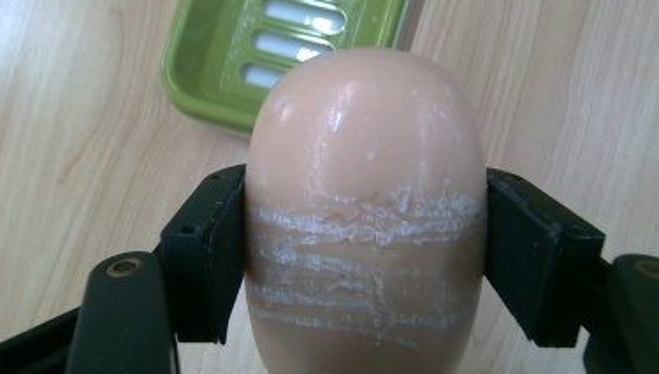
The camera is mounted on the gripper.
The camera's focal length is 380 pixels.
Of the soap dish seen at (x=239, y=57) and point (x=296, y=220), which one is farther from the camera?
The soap dish seen at (x=239, y=57).
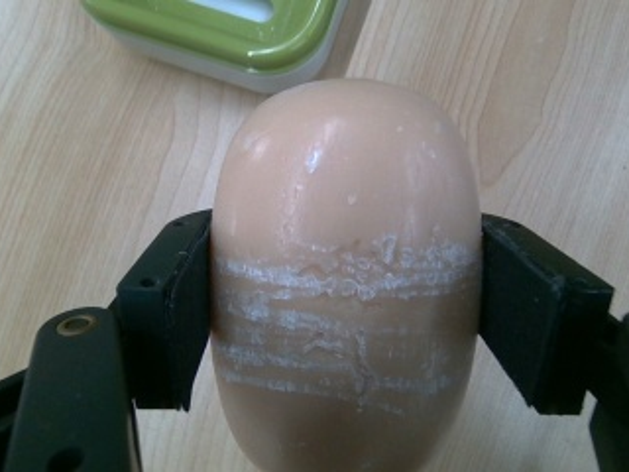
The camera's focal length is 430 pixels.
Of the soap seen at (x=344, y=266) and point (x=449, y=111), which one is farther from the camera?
Point (x=449, y=111).
